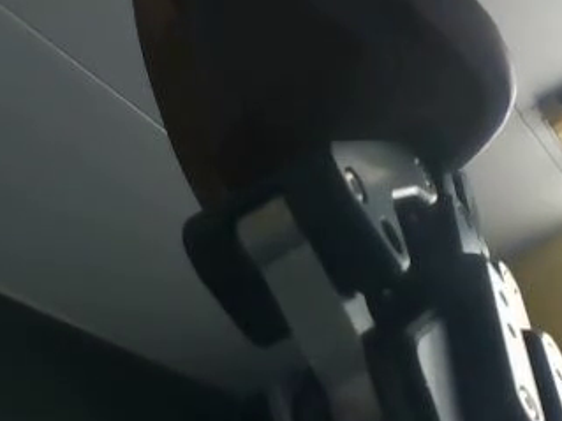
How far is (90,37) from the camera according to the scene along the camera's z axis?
116.2 cm

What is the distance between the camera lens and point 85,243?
1509 mm

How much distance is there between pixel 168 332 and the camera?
70.17 inches

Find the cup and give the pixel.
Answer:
(309, 41)

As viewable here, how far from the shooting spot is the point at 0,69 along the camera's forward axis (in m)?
1.172

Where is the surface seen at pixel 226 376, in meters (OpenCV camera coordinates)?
(-0.102, 0.308, 1.976)

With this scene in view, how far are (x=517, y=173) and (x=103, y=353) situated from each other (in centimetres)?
73.7

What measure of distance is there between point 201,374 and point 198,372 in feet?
0.040

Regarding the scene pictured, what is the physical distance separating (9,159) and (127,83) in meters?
0.189

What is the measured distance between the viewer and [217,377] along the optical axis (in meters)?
1.971

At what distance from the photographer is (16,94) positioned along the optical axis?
1.214 m

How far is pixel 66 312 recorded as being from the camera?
5.425ft

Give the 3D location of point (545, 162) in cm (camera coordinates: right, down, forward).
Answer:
(37.3, -6.6, 152.9)

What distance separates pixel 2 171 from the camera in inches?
52.20
